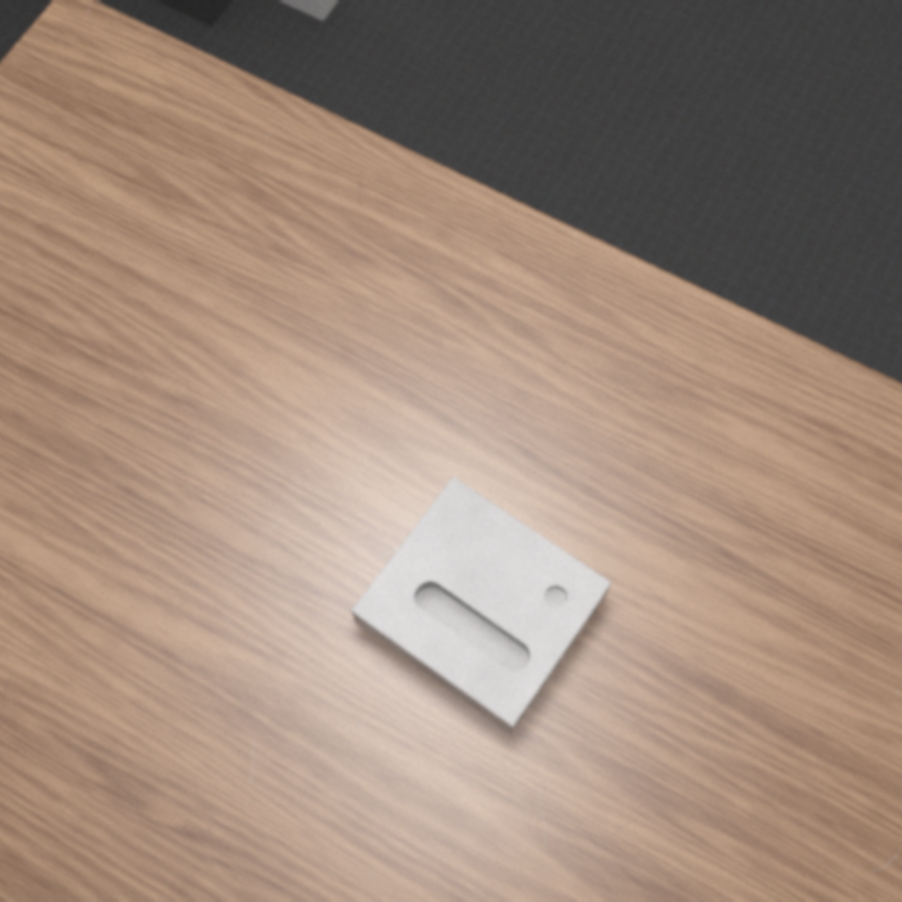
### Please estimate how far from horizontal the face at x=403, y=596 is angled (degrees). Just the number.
0

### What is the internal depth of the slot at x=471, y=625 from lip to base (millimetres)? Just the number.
9

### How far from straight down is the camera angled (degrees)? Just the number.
21

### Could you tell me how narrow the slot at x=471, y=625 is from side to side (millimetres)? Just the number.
11

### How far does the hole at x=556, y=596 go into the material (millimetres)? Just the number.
4

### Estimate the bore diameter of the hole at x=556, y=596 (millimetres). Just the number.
9

